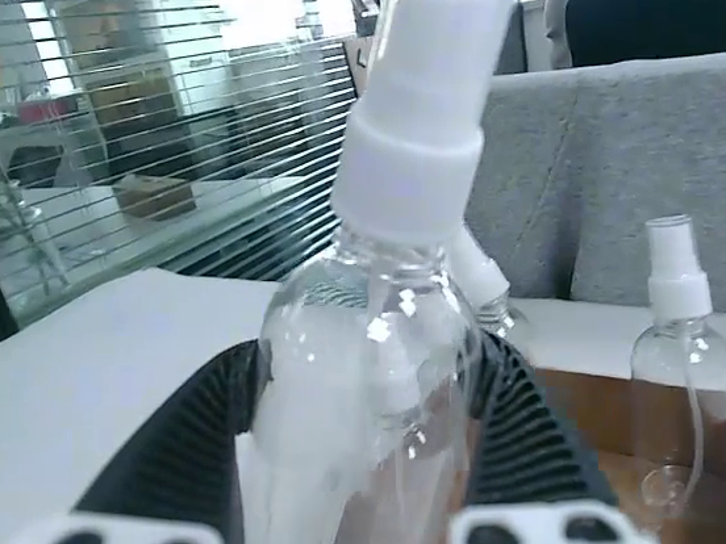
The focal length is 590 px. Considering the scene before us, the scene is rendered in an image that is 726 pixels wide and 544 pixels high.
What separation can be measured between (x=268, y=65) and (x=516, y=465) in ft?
3.655

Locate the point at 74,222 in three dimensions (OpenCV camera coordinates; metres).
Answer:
(-0.394, -0.068, 0.823)

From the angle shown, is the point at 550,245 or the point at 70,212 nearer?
the point at 550,245

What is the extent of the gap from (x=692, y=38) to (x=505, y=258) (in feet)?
1.022

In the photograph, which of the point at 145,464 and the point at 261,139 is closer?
the point at 145,464

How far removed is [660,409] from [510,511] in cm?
25.0

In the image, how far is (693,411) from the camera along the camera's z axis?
282 mm

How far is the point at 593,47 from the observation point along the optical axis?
66.7 centimetres

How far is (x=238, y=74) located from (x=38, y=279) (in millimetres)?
489

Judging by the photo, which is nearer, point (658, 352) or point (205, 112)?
point (658, 352)

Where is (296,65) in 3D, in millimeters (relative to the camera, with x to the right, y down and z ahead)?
(-131, -409, 1168)

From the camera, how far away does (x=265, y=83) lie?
1.104 metres

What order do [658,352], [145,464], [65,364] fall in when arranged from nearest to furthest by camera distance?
[145,464] < [658,352] < [65,364]

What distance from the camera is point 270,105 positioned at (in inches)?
43.95

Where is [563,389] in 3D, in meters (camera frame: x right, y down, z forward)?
(0.117, 0.068, 0.344)

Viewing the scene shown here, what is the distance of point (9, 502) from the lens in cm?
41.9

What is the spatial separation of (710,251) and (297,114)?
2.880ft

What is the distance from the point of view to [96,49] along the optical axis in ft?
2.725

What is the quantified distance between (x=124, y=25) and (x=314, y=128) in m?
0.437

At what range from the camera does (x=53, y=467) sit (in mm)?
452

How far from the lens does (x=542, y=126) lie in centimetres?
48.7

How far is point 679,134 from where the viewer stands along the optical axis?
0.427 metres

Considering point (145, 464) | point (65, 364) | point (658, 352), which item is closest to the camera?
point (145, 464)
